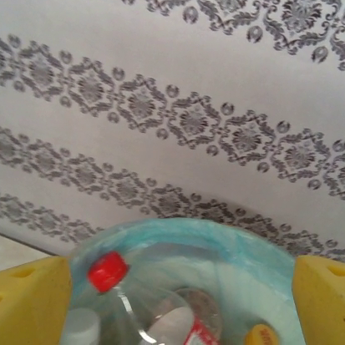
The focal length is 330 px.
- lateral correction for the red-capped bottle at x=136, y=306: Left.
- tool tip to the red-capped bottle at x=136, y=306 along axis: 4.6 inches.
